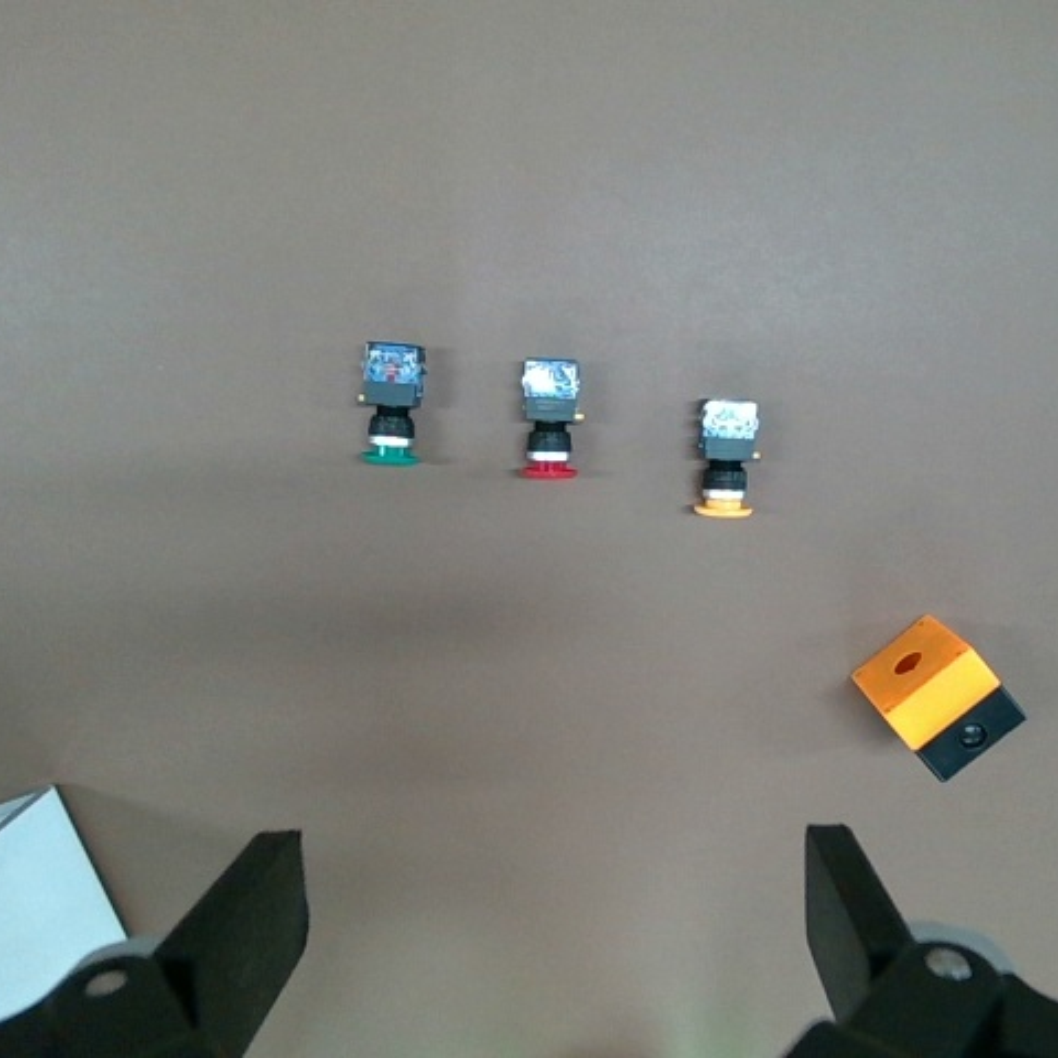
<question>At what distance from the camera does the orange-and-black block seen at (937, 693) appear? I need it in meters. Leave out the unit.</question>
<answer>0.545</answer>
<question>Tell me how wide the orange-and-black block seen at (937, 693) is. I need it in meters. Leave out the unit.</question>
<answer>0.091</answer>
